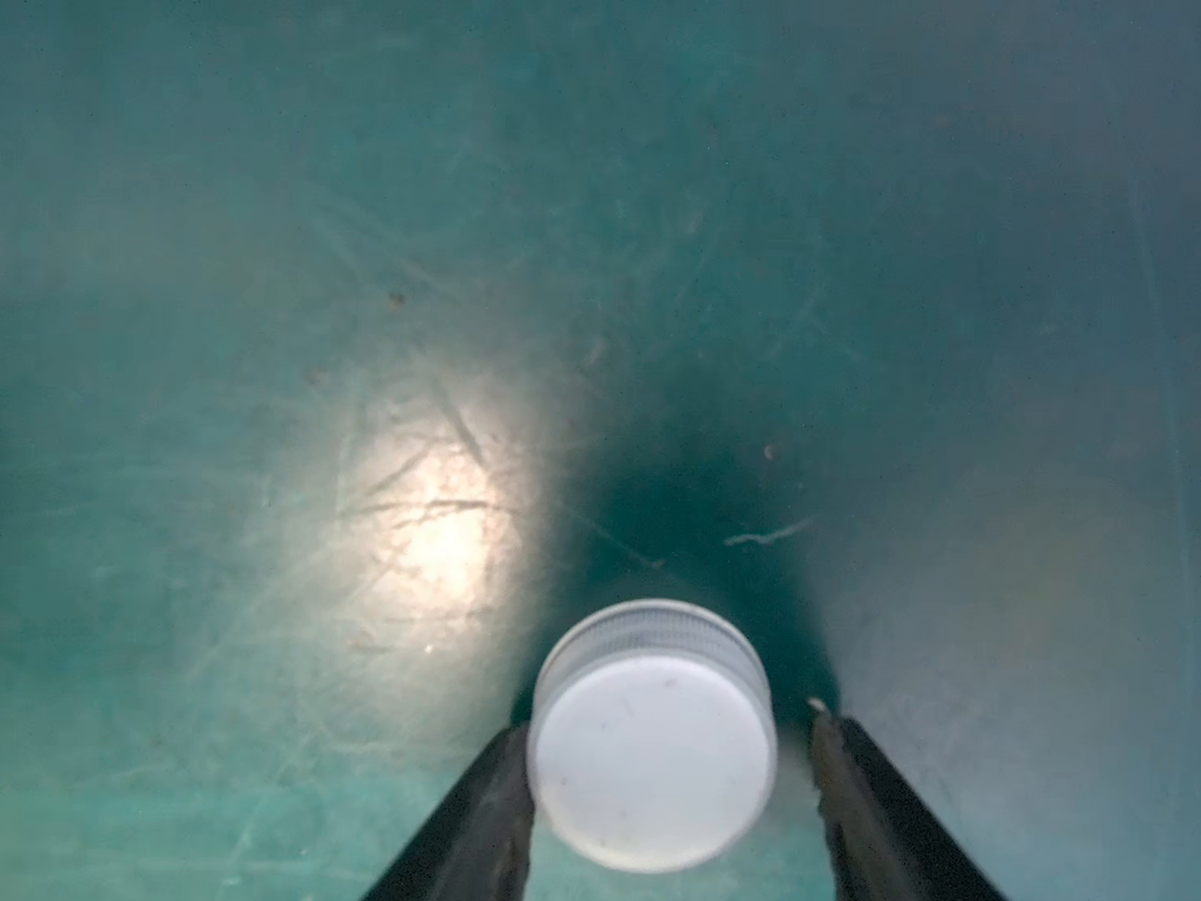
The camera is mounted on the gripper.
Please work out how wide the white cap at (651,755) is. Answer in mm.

Probably around 37 millimeters.

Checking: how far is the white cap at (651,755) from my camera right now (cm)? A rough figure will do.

The white cap at (651,755) sits about 8 centimeters away.

